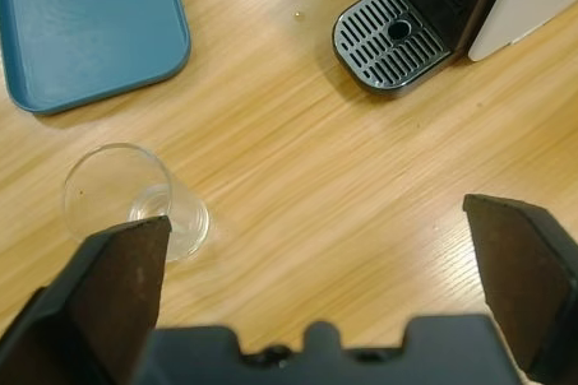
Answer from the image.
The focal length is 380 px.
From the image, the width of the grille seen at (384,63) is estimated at 0.074 m.
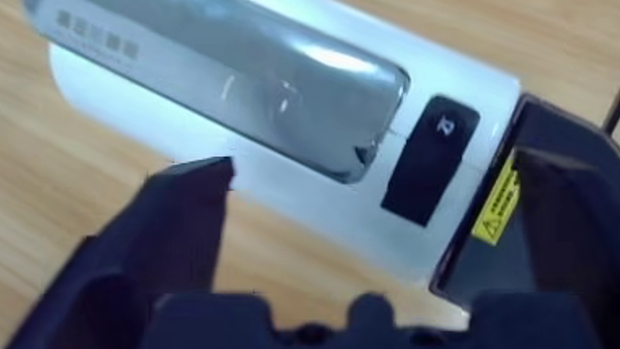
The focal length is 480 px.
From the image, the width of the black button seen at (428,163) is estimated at 0.020 m.
